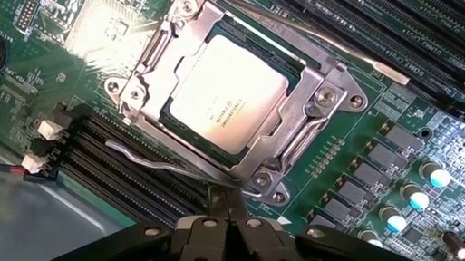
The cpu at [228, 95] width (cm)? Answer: Roughly 3.7 cm.
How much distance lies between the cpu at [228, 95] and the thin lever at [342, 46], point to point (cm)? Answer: Looks like 5.1 cm.
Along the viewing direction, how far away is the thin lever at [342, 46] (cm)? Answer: About 14.6 cm.
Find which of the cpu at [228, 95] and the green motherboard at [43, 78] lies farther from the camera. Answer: The green motherboard, I'd say.
